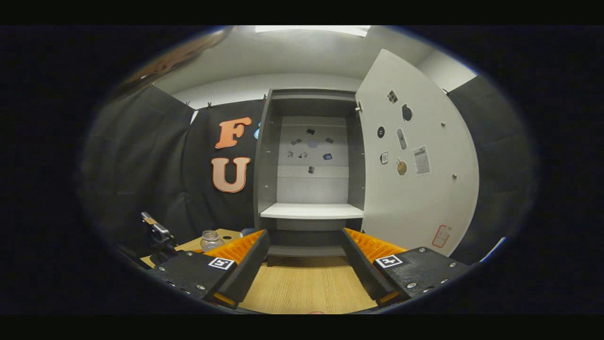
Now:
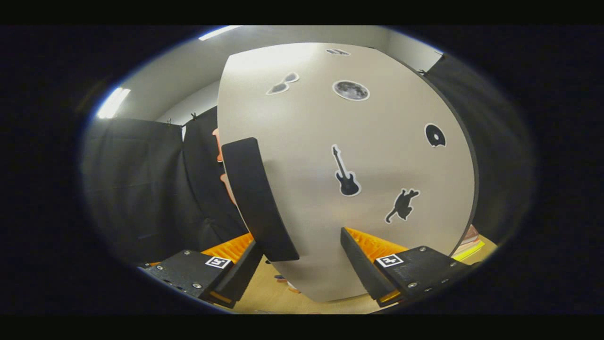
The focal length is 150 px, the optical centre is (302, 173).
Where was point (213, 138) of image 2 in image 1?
[218, 128]
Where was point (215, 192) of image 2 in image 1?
[200, 172]
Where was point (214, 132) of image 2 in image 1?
[221, 124]
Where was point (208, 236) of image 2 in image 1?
[178, 207]
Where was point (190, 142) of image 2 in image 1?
[195, 126]
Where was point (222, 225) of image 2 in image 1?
[197, 204]
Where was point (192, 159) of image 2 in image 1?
[192, 139]
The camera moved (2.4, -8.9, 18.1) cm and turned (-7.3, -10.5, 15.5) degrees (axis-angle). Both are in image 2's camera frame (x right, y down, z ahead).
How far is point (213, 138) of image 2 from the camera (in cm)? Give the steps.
In image 1: (218, 128)
Lens distortion: too large to triangulate
Depth: about 81.0 cm
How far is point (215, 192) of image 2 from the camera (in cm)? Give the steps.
In image 1: (200, 172)
Lens distortion: too large to triangulate
Depth: about 84.5 cm
